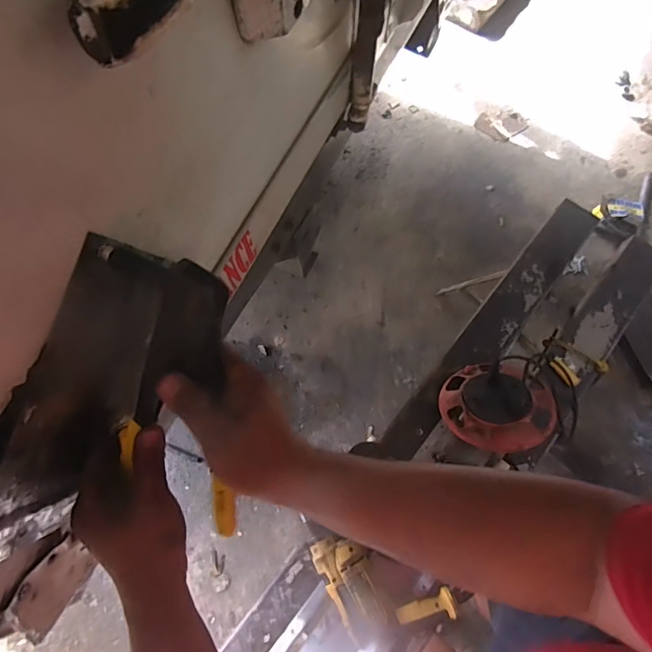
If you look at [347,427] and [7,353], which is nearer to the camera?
[7,353]

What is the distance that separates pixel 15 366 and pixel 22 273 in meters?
0.066

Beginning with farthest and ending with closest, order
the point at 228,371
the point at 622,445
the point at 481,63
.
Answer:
the point at 481,63
the point at 622,445
the point at 228,371

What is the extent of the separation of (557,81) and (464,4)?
0.476 metres

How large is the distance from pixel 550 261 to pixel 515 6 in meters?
1.444

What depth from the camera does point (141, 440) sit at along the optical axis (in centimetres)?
37.0

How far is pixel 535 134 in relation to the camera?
5.596 feet

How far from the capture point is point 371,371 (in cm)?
144.1

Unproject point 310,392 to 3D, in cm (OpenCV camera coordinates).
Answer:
(-4.7, 20.5, 142.8)

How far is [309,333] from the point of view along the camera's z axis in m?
1.485

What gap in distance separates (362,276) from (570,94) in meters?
1.113

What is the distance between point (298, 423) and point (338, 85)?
3.267 feet

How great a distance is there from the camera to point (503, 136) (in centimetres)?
171.0

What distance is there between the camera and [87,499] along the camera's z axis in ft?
1.195

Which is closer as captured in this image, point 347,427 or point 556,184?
point 347,427

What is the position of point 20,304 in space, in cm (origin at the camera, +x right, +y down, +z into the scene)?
(-18.2, -1.3, 27.4)

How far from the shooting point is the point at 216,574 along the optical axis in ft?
4.053

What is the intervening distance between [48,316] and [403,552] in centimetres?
30.4

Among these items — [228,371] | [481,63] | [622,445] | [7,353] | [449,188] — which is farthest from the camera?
[481,63]

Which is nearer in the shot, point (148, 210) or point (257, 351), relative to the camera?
point (148, 210)

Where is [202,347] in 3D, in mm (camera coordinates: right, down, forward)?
(-87, 15, 322)

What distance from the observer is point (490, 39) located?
180.6cm

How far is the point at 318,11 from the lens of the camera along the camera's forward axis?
474 millimetres
